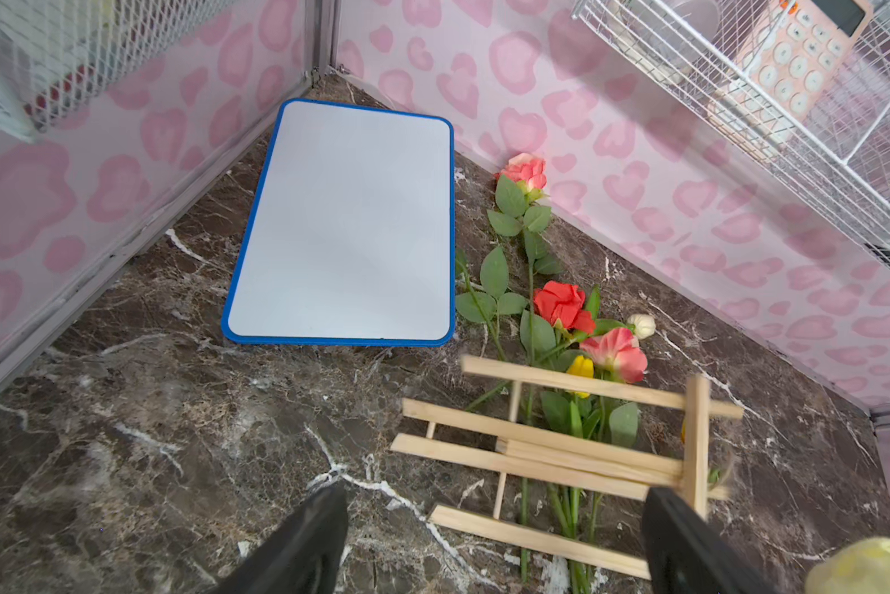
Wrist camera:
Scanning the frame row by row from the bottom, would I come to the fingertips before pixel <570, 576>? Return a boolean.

False.

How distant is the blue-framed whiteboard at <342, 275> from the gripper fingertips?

33.2 centimetres.

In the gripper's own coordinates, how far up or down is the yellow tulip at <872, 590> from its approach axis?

Down 5.9 centimetres.

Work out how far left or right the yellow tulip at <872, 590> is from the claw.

Right 13.3 centimetres.

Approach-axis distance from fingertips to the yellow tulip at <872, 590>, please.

1.2 centimetres.

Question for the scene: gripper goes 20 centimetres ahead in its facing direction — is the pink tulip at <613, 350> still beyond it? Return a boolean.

True

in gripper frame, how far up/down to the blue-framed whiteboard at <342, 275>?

Down 7.1 centimetres.

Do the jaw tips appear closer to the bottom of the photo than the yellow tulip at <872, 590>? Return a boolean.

False.

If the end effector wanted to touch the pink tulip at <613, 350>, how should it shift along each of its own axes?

Right 15.0 centimetres, then down 18.9 centimetres, then forward 33.1 centimetres.

